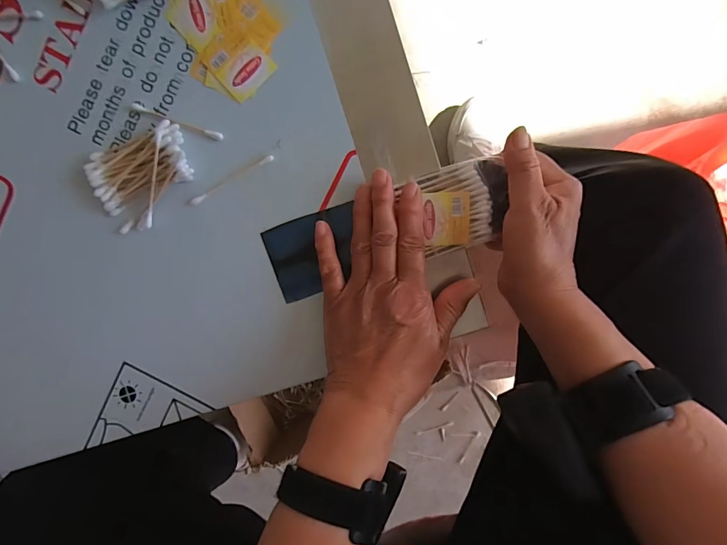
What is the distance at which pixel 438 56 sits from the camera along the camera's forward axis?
29.02 inches

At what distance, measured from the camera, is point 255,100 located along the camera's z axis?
309 mm

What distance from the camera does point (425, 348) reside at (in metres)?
0.277

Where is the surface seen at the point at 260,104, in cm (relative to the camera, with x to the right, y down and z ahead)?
(-7.9, -12.9, 31.0)

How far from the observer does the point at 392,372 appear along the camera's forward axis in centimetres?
27.0

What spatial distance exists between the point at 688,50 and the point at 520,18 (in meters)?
0.306

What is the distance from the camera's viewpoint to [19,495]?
328 mm

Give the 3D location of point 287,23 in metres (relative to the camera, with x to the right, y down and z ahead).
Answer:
(-0.058, -0.188, 0.304)

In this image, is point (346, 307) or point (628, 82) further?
point (628, 82)

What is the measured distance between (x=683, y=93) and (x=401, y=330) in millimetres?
799

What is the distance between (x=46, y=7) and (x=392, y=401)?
0.390 meters

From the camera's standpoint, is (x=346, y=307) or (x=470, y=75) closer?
(x=346, y=307)

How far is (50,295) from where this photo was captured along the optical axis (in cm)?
39.5

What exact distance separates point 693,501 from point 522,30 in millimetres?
768

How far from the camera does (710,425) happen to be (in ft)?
0.731

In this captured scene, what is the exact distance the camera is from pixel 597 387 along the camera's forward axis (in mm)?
243

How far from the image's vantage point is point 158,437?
0.452 metres

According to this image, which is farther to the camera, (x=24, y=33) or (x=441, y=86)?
(x=441, y=86)

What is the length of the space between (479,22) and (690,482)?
0.766 metres

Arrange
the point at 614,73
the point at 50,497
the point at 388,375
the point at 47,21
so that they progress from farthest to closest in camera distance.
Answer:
the point at 614,73
the point at 50,497
the point at 47,21
the point at 388,375

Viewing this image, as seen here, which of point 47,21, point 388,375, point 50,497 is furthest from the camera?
point 50,497

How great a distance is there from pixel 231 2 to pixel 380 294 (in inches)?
9.63

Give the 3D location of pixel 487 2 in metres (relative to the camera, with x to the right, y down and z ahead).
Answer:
(0.226, -0.492, 0.735)
